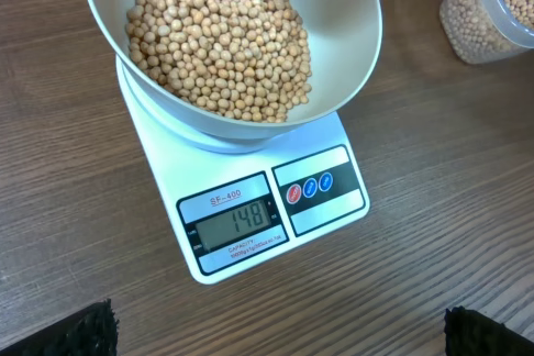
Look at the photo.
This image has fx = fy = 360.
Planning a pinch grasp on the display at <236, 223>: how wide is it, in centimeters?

2.0 centimeters

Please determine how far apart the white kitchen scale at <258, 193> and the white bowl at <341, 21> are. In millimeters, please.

136 millimeters

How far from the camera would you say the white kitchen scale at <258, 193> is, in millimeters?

262 millimeters

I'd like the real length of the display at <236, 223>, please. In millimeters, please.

51 millimeters

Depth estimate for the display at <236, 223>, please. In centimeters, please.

25.5 centimeters

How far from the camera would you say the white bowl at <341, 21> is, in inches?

9.9 inches

